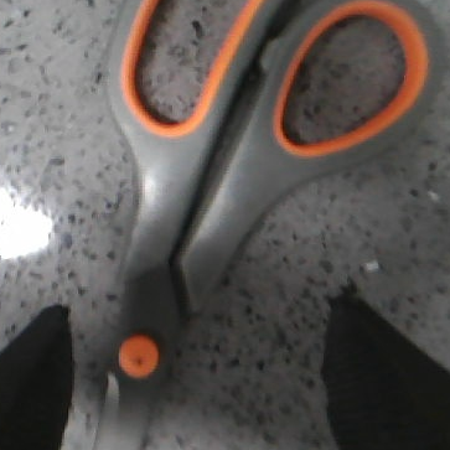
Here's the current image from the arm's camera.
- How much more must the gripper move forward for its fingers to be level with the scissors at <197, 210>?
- 4.0 cm
